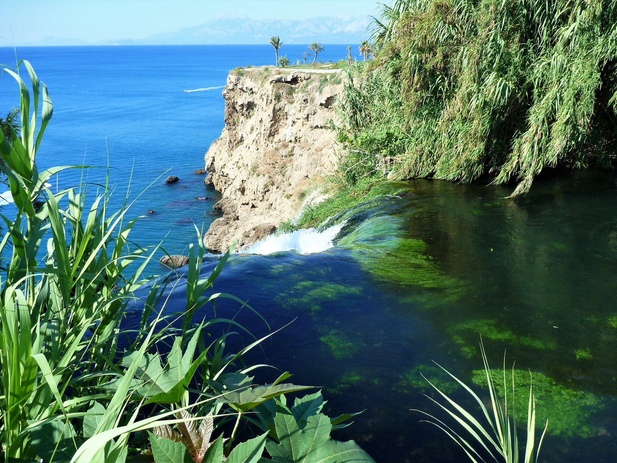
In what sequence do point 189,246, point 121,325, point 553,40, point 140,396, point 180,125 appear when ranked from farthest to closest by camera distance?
point 180,125, point 553,40, point 121,325, point 189,246, point 140,396

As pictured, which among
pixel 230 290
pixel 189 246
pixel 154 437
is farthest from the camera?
pixel 230 290

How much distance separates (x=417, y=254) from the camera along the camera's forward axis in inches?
297

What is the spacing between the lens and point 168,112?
75758 mm

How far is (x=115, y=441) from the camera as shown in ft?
6.29

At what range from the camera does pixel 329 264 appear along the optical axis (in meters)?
7.07

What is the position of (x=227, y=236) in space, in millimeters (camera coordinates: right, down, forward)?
(-5571, 310, 30904)

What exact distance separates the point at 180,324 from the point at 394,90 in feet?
29.9

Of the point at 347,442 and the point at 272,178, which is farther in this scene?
the point at 272,178

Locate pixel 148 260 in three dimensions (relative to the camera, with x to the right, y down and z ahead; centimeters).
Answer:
(-77, 14, 218)

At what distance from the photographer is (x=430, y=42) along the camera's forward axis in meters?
10.5

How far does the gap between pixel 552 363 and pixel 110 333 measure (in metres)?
4.31

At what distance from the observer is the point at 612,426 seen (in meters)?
3.71

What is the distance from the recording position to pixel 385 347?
186 inches

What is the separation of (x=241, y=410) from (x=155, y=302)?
29.9 inches

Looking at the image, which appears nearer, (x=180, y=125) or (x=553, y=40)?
(x=553, y=40)

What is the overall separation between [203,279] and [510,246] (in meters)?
5.15

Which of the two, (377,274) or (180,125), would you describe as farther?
(180,125)

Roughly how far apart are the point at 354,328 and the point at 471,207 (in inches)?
223

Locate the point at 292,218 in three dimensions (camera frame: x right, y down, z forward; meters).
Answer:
(-0.84, -0.65, 23.04)

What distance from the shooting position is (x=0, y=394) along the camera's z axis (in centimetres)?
192

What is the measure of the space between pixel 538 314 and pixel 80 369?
504 centimetres

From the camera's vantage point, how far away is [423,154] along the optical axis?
11.8 meters
